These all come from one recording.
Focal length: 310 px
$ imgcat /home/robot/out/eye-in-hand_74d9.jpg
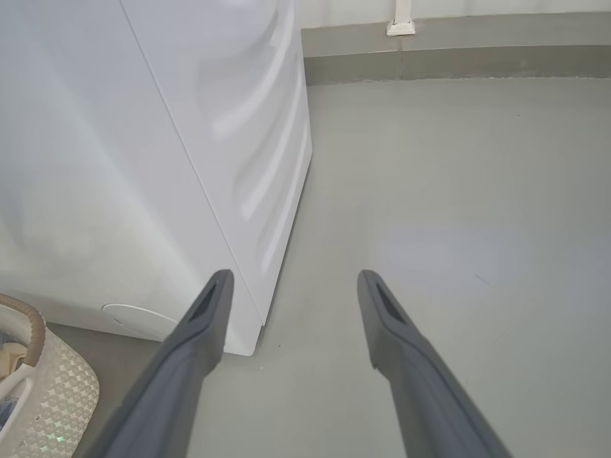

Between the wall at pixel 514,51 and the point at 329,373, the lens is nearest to the point at 329,373.
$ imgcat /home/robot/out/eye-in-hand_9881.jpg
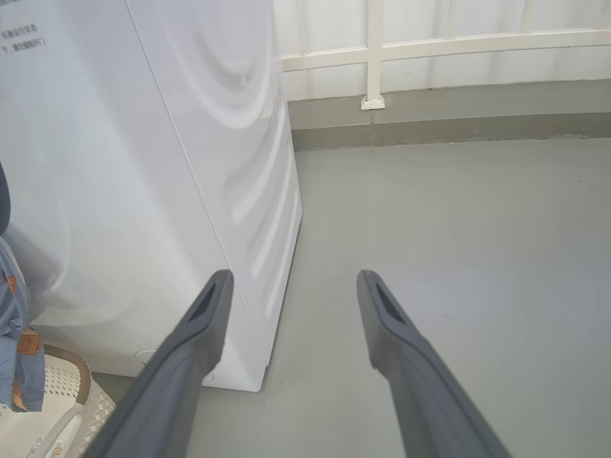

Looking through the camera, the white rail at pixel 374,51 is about 83.4 cm away.
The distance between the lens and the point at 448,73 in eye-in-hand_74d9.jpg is 74.8 cm.
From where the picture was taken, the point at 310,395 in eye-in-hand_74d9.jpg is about 33.4 cm away.
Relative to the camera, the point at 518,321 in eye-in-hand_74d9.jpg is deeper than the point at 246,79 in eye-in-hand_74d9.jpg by 8.5 cm.
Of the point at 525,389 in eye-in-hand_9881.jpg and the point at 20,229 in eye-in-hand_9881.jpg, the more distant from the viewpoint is the point at 525,389 in eye-in-hand_9881.jpg.
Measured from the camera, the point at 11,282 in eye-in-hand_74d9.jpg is 30.3 cm away.
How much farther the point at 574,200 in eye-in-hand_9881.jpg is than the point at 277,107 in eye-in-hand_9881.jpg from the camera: 16.5 cm.
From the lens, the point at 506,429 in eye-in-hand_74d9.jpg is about 29.5 cm away.
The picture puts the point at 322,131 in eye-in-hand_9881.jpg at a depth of 90.5 cm.
